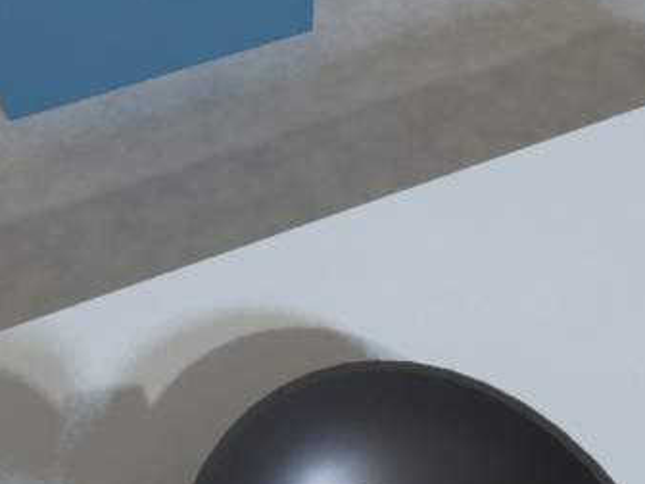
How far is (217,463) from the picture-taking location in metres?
0.156

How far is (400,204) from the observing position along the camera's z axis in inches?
10.10

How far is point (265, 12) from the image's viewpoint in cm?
130.2

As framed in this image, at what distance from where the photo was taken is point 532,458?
174mm

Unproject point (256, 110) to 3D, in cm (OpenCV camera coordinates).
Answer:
(-13.8, -27.2, 123.7)

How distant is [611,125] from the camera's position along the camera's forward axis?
0.288 m

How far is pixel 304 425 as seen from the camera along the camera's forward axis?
0.178 metres

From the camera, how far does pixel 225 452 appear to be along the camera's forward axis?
15.8 cm

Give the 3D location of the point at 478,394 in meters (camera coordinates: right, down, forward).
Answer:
(0.040, 0.040, 0.173)

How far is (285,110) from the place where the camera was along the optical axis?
4.063 feet

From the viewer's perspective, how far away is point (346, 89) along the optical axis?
1.281m
